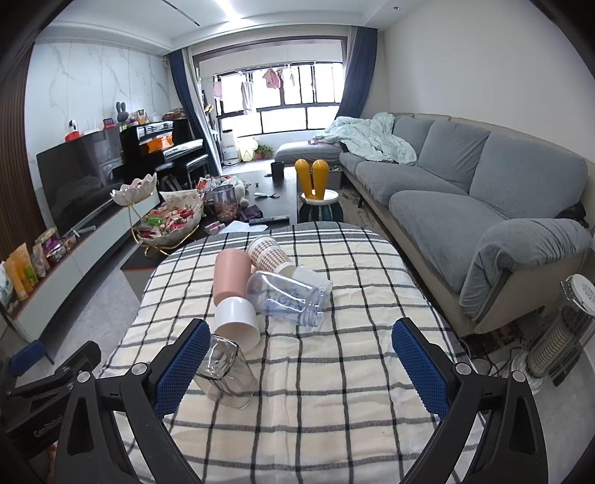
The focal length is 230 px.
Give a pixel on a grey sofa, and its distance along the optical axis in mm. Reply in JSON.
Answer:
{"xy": [483, 186], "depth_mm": 982}

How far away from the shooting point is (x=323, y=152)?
234.1cm

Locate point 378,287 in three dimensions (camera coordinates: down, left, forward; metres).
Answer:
(0.060, -0.147, 0.415)

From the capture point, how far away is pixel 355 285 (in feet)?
1.398

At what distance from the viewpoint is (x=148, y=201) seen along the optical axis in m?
1.920

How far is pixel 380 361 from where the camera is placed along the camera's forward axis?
28.9cm

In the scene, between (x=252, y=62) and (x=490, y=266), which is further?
(x=252, y=62)

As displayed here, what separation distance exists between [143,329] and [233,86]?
15.308ft

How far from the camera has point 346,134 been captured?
89.32 inches

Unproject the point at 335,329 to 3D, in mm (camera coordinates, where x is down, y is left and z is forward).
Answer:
(115, -55, 347)

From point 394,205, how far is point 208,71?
423.7cm

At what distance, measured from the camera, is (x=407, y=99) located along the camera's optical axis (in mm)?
2174

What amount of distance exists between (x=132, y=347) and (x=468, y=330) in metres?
0.925

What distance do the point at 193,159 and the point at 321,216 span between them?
2.044 metres

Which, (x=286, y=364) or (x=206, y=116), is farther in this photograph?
(x=206, y=116)

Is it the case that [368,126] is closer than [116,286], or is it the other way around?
[116,286]

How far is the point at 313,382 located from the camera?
272mm

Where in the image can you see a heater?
(558, 335)

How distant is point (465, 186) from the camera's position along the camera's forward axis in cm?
120.2
